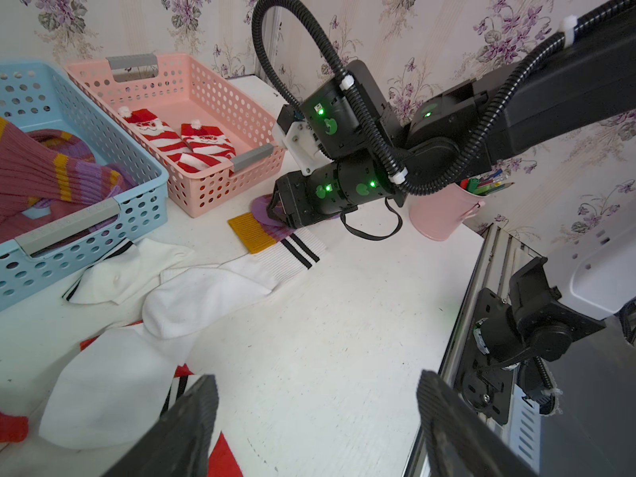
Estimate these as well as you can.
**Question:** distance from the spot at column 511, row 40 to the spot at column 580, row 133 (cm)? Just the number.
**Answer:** 19.8

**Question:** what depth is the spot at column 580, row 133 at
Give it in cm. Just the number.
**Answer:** 47.4

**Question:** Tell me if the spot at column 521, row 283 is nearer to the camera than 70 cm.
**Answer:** Yes.

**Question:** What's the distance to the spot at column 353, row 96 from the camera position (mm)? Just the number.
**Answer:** 221

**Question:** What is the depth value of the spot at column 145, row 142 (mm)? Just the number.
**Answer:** 341

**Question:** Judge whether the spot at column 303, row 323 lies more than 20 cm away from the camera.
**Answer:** Yes.

